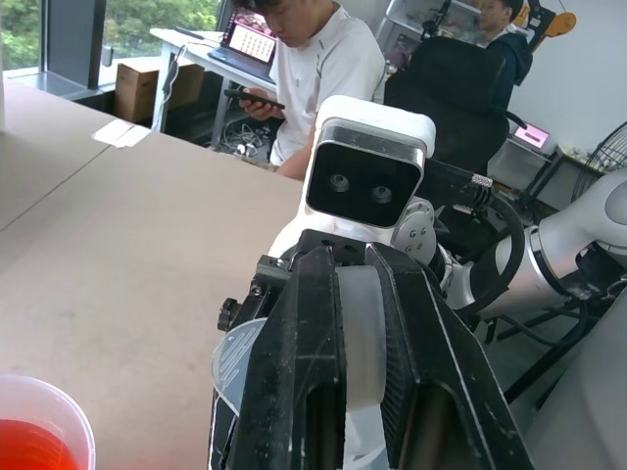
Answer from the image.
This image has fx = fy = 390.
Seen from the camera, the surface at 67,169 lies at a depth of 46.0 centimeters.
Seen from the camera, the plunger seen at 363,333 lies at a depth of 7.6 centimeters.
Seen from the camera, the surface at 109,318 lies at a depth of 31.8 centimeters.
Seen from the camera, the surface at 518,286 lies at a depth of 30.2 centimeters.
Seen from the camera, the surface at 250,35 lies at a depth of 148.7 centimeters.
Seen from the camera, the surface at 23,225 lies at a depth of 37.3 centimeters.
